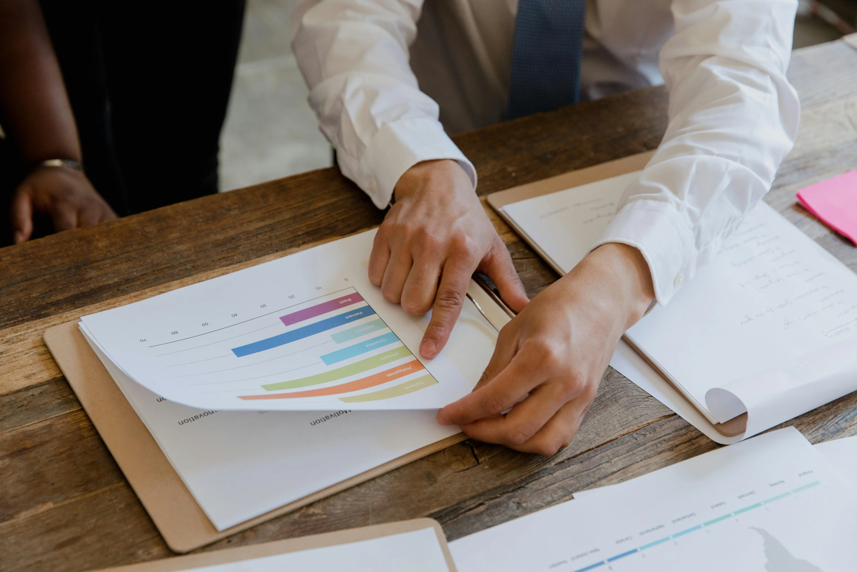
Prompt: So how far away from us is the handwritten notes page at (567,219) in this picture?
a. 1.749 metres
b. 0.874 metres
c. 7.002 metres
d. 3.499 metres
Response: b.

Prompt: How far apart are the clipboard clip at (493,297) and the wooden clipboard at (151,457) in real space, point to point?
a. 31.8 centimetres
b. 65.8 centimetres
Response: a.

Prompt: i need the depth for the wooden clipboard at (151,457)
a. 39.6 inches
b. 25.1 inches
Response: b.

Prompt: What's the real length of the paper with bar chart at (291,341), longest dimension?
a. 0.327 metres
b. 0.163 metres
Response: a.

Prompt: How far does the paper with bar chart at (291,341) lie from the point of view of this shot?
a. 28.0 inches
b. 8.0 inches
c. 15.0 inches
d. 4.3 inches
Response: a.

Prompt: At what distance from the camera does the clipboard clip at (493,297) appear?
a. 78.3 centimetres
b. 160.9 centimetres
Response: a.

